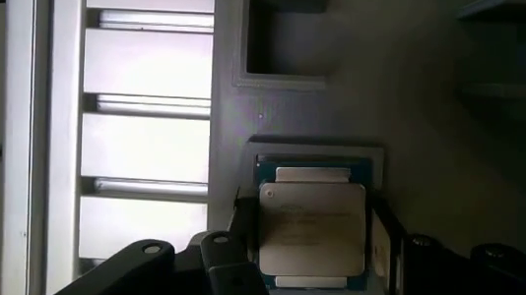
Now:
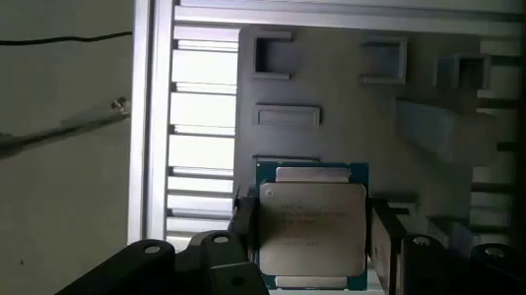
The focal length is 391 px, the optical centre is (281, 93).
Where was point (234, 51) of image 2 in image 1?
[207, 31]
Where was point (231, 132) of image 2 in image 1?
[203, 187]
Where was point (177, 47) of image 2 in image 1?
[96, 24]
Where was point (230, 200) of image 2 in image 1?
out of view
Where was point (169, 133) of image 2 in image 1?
[85, 189]
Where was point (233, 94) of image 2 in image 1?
[206, 116]
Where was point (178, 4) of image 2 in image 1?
out of view
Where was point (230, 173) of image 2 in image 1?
hidden
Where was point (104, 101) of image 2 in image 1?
hidden
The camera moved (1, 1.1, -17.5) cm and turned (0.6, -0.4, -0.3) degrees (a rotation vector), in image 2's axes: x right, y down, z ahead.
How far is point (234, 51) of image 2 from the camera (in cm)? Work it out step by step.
In image 1: (207, 31)
Lens distortion: small
Corrected for the turn = (207, 31) rotated by (-0.6, 0.4, 0.3) degrees = (210, 35)
Parallax in x = 210 − 234 = -24 px
Pixels from centre = 210 − 281 = -71 px
Depth = (focal length × move right − pixels from centre × move ahead) ÷ parallax = (391 × 1 − (-71) × (-17.5)) ÷ (-24) = (391 − 1242.5) ÷ (-24) = -851.5 ÷ (-24) = 35.5 cm
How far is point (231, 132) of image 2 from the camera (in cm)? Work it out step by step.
In image 1: (203, 187)
Lens distortion: small
Corrected for the turn = (203, 187) rotated by (-0.6, 0.4, 0.3) degrees = (205, 191)
Parallax in y = 191 − 132 = 59 px
Pixels from centre = 191 − 93 = 98 px
Depth = (focal length × move down − pixels from centre × move ahead) ÷ parallax = (391 × 1.1 − 98 × (-17.5)) ÷ 59 = (430.1 − (-1715)) ÷ 59 = 2145.1 ÷ 59 = 36.4 cm
